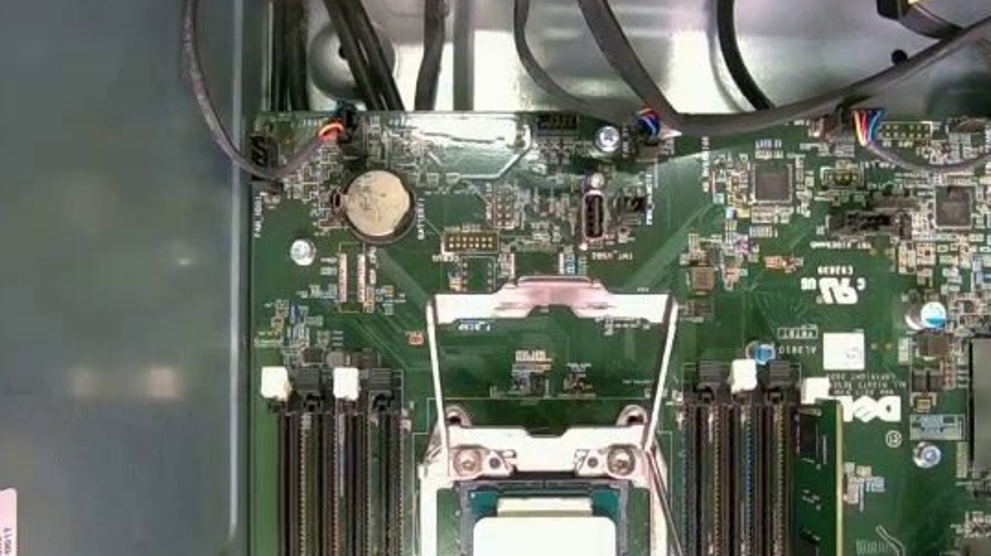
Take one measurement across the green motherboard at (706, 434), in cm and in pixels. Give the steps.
Physical size ≈ 22.5 cm
Endpoints: (251, 434), (973, 434)
Size in the image = 973 - 251 = 722 px
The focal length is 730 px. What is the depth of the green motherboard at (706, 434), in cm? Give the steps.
Distance from the camera = focal length * physical size / size in the image = 730 * 22.5 / 722 = 22.7 cm
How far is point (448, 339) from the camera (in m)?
0.23
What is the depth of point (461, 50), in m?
0.24
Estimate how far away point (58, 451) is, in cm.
13.5
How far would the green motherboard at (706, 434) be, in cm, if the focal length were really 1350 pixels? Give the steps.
Distance from the camera = focal length * physical size / size in the image = 1350 * 22.5 / 722 = 42.1 cm
